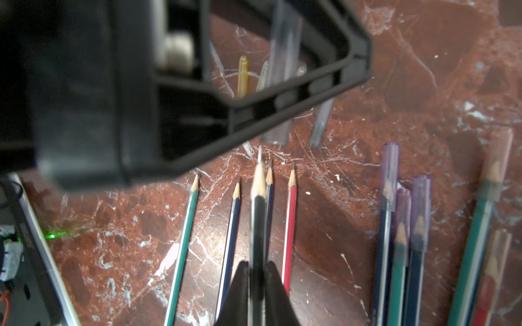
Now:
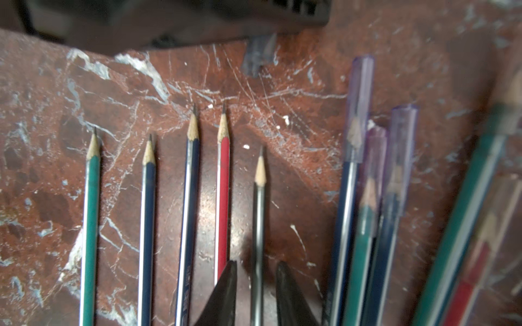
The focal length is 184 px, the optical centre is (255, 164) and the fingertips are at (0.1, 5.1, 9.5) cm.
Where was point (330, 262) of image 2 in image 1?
[373, 286]
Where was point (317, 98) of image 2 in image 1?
[360, 165]
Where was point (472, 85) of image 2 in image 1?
[467, 166]
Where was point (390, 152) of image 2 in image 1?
[414, 206]
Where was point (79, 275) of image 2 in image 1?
[167, 281]
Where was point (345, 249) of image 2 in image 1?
[385, 276]
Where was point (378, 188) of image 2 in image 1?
[407, 231]
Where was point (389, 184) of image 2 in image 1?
[415, 228]
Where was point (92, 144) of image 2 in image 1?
[195, 181]
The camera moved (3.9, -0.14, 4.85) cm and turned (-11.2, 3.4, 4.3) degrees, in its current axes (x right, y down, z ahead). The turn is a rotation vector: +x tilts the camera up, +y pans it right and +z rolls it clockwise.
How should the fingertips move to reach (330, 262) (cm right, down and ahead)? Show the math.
Match in image 1: (373, 286)
Lens distortion: small
Corrected for the turn = (373, 286) rotated by (11.2, -3.4, -4.3) degrees = (355, 229)
Shift in y = 229 - 262 = -33 px
Pixels from centre = 229 - 164 = 65 px
Depth = (focal length * move down - pixels from centre * move ahead) / shift = (184 * (-0.14) - 65 * 4.85) / (-33) = (-25.76 - 315.25) / (-33) = -341.01 / (-33) = 10.3 cm
Right of the camera: about 4.2 cm
Down from the camera: about 5.1 cm
Offset = (right, down, depth) - fingertips = (4.2, 5.1, 10.3) - (0.1, 5.1, 9.5) = (4.1, 0.0, 0.8) cm
If I closed now, would that point be between the fingertips? maybe
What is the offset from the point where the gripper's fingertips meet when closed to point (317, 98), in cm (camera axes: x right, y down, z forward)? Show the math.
Match in image 1: (360, 165)
Lens distortion: small
Corrected for the turn = (360, 165) rotated by (11.2, -3.4, -4.3) degrees = (347, 122)
Shift in x = 347 - 317 = 30 px
Pixels from centre = 347 - 255 = 92 px
Depth = (focal length * move right - pixels from centre * move ahead) / shift = (184 * 3.9 - 92 * 4.85) / 30 = (717.6 - 446.2) / 30 = 271.4 / 30 = 9.0 cm
Right of the camera: about 3.1 cm
Down from the camera: about -3.0 cm
Offset = (right, down, depth) - fingertips = (3.1, -3.0, 9.0) - (0.1, 5.1, 9.5) = (3.0, -8.1, -0.5) cm
If I closed now, would that point be between the fingertips? no
